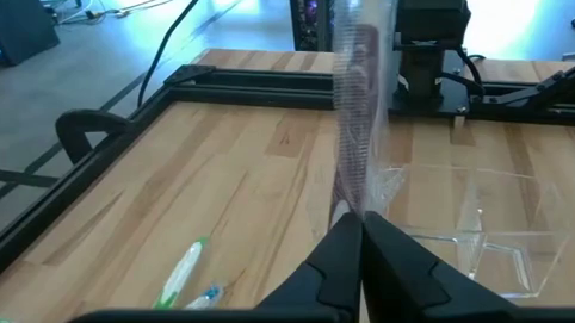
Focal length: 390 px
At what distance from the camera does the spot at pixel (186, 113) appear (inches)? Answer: 22.4 in
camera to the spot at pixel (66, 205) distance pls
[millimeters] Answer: 440 mm
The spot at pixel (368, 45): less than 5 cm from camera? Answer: No
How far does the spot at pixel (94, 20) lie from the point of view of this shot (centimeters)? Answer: 370.5 cm
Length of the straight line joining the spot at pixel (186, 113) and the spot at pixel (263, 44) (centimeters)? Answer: 238.8 cm
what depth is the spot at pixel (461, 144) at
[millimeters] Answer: 441 mm
